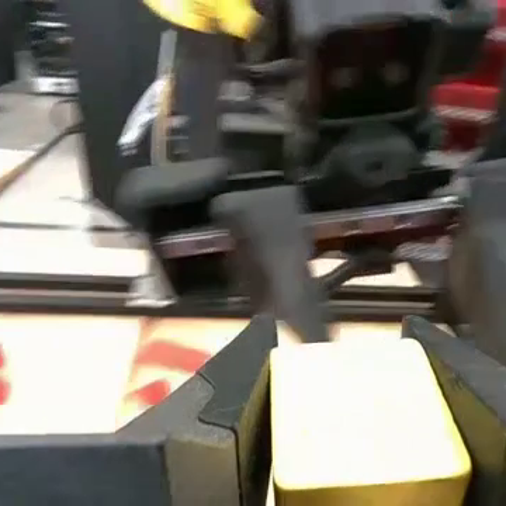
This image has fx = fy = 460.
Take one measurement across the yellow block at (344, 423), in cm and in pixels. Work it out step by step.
Real size: about 2.9 cm
Edge pixels: (271, 425), (454, 421)
Apparent size = sqrt((454 - 271)^2 + (425 - 421)^2) = 183 px
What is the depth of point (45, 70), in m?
4.748
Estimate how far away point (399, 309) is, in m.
0.677
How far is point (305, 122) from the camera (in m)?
0.189
